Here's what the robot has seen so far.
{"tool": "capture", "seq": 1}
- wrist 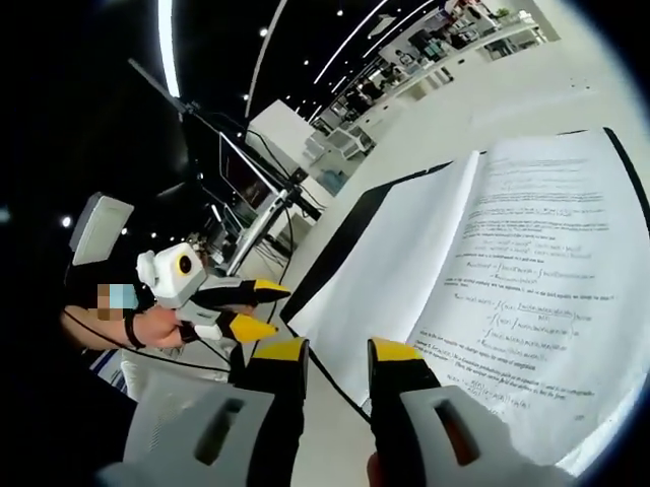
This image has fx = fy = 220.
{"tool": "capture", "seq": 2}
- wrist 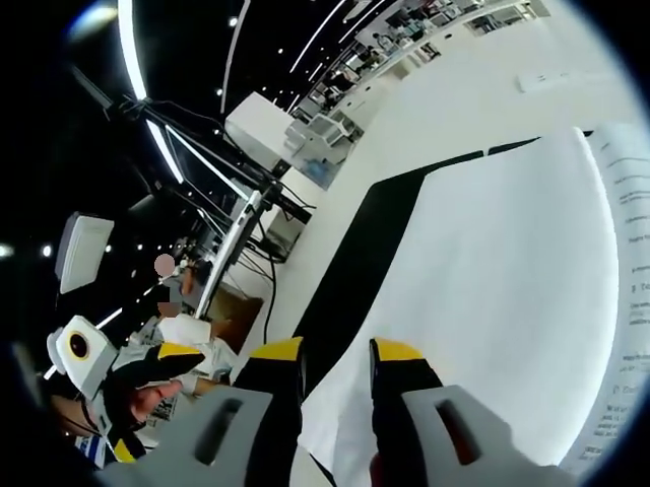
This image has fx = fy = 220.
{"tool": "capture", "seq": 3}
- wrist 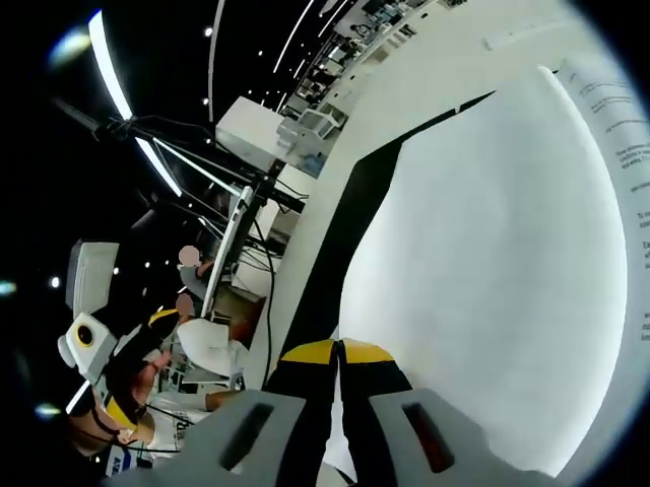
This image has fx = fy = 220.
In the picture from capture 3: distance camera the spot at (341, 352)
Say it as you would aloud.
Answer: ten centimetres
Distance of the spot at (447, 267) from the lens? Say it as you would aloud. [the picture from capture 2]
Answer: fourteen centimetres
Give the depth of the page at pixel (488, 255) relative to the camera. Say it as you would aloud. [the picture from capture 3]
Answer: eight centimetres
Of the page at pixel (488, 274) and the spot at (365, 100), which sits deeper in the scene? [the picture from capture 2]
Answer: the spot at (365, 100)
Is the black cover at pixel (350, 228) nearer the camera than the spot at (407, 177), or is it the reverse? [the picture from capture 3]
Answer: the spot at (407, 177)
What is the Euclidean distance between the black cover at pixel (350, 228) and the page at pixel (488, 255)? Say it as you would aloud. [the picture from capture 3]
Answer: fifteen centimetres
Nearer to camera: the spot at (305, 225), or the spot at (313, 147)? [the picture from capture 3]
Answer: the spot at (305, 225)
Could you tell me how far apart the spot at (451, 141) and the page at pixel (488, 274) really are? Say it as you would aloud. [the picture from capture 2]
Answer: eighteen centimetres
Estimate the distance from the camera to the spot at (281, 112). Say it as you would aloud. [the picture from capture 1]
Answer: four hundred two centimetres
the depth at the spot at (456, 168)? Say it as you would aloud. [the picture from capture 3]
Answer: twelve centimetres
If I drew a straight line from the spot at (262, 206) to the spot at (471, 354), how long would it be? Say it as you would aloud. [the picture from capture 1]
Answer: seventy-one centimetres
